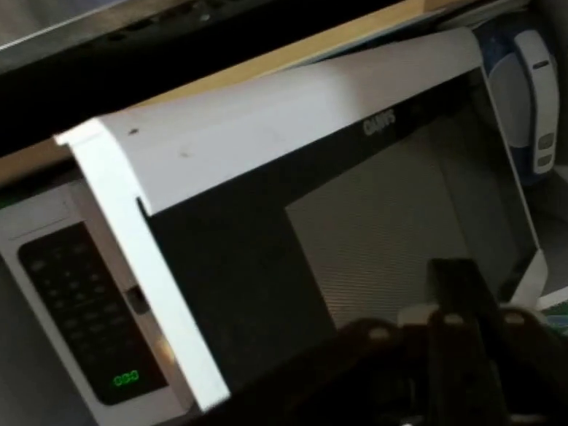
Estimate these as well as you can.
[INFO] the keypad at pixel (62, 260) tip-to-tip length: 19.5 centimeters.
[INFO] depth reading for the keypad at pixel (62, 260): 55.1 centimeters.
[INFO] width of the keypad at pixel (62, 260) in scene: 7.8 centimeters.
